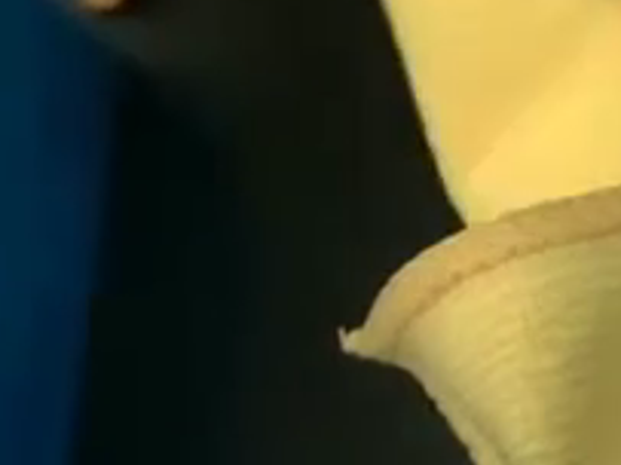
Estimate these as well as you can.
- pixel (10, 295) camera range: 31.2 cm
- distance from camera to pixel (163, 316): 32.0 cm
- pixel (270, 414) vs pixel (130, 212) farther: pixel (130, 212)
- point-to-point distance pixel (215, 175)–pixel (270, 414): 8.5 cm
- camera-to-pixel (206, 282) distance: 31.5 cm
- range pixel (206, 282) to pixel (10, 295): 5.8 cm
- depth gap pixel (215, 175) vs pixel (442, 435): 7.7 cm
